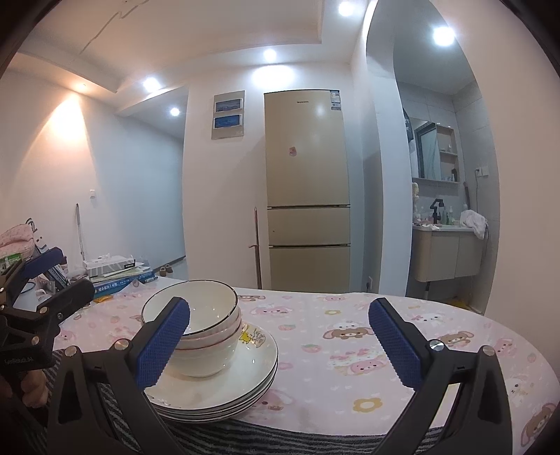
**Question:** Work out how far the surface at column 158, row 153 is from the camera's viewpoint.
**Answer:** Its depth is about 9.8 feet.

**Question:** Find the distance between the surface at column 304, row 190 and the camera.
**Answer:** Around 4.3 feet.

**Question:** Please identify which of the surface at column 228, row 170 and the surface at column 390, row 213 is nearest the camera.
**Answer:** Going with the surface at column 390, row 213.

**Question:** What's the straight distance from the surface at column 392, row 175 over to the surface at column 158, row 153?
**Answer:** The distance is about 11.2 feet.

**Question:** Estimate how far from the lens the surface at column 392, row 175 is.
**Answer:** The depth is 4.3 feet.

**Question:** what is distance between the surface at column 304, row 190 and the surface at column 228, row 170
**Answer:** Around 2.9 feet, point to point.

**Question:** distance the surface at column 348, row 139 and the surface at column 390, row 213
**Answer:** The distance is about 2.7 feet.

**Question:** For my depth test, please say which of the surface at column 306, row 323 and the surface at column 348, row 139 is the farther object.
**Answer:** That's the surface at column 348, row 139.

